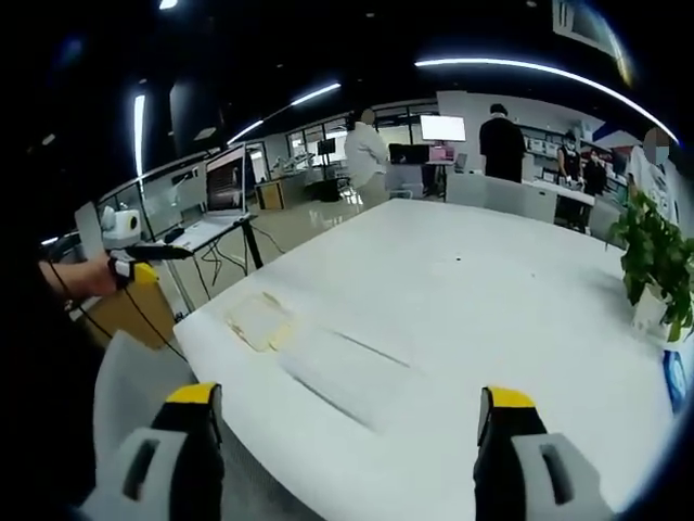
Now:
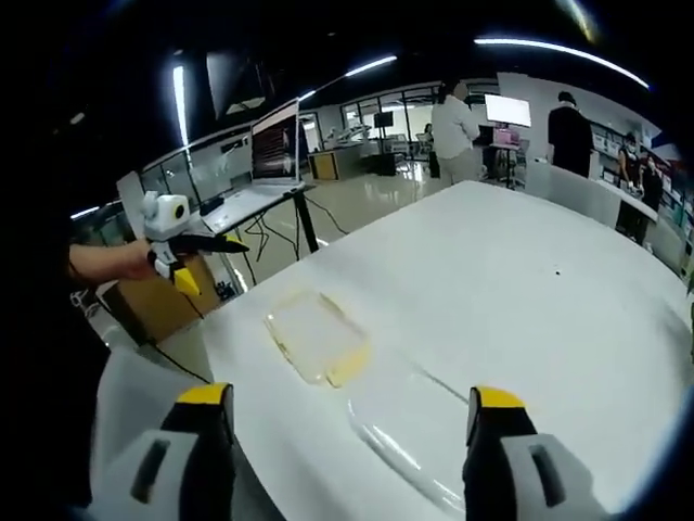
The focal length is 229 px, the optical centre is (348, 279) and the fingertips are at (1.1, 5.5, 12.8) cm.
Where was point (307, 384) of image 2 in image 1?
[256, 352]
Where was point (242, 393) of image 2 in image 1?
[212, 367]
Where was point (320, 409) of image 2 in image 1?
[266, 365]
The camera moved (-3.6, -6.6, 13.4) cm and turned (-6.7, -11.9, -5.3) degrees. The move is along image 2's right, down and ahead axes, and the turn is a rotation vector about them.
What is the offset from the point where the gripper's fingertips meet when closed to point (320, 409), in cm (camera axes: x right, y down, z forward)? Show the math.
In image 1: (266, 365)
Lens distortion: too large to triangulate
Depth: about 23.9 cm
Right of the camera: about -3.3 cm
Down from the camera: about 15.4 cm
From the fingertips = (right, down, depth) - fingertips = (-3.3, 15.4, 23.9) - (1.1, 5.5, 12.8) = (-4.4, 9.9, 11.1) cm
Would closing now pinch that exact spot? no
